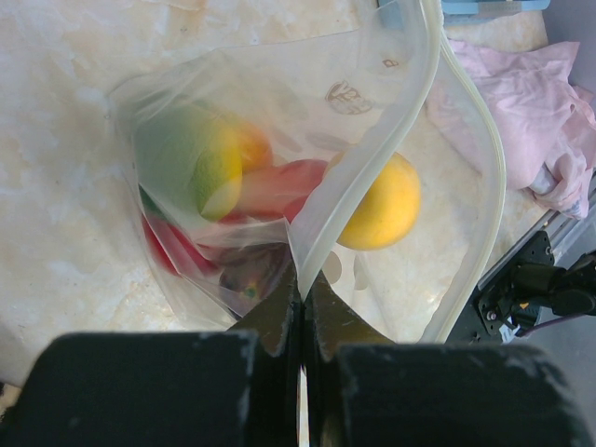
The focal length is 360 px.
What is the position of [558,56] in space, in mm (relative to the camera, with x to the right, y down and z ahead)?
(383, -252, 539)

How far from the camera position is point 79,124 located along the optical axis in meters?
0.280

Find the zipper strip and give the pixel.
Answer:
(373,158)

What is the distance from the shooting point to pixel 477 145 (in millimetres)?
474

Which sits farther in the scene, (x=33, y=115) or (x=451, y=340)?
(x=33, y=115)

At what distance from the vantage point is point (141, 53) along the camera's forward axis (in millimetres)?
298

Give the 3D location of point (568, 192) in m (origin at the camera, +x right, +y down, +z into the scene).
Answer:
(0.402, -0.048, 0.544)

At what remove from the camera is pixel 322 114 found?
0.380 m

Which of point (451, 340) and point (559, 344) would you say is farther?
point (559, 344)

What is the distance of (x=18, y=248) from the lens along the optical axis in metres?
0.267

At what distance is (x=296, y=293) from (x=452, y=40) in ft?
1.579

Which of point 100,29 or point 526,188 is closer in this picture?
point 100,29

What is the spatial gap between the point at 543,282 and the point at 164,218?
1.674ft

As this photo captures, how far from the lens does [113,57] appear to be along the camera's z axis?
28.8cm

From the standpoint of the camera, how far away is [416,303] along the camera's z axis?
0.473m

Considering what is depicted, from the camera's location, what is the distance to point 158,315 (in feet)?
1.045

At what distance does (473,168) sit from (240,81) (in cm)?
34.7

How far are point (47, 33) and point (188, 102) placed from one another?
10.9 centimetres
